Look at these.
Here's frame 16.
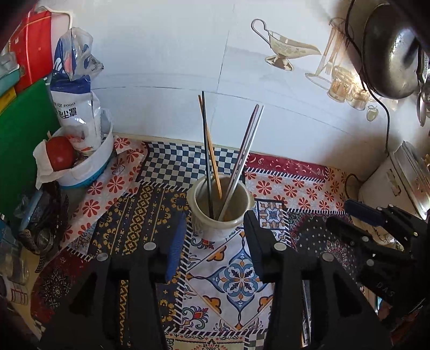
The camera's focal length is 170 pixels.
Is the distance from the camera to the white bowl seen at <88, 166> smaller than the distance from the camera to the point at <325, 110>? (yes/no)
Yes
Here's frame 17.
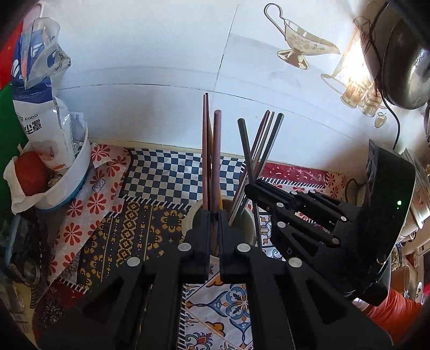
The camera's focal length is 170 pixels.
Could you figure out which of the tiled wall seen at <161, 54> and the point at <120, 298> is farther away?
The tiled wall seen at <161, 54>
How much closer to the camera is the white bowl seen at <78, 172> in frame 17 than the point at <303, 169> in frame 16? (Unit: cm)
20.3 centimetres
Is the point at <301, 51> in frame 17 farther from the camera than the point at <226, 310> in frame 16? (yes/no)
No
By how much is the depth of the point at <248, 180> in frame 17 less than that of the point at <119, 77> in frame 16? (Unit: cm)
6.3 centimetres
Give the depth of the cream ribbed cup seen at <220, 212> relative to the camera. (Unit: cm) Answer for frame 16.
26.9 centimetres
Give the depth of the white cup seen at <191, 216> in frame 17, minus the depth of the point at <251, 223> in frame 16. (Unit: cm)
9.8 centimetres
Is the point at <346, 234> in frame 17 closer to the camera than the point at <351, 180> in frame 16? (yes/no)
Yes
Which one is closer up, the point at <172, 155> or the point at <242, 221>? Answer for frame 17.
The point at <242, 221>
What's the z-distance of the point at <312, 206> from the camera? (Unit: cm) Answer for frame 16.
37.0 centimetres
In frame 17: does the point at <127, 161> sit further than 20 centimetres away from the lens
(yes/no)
Yes
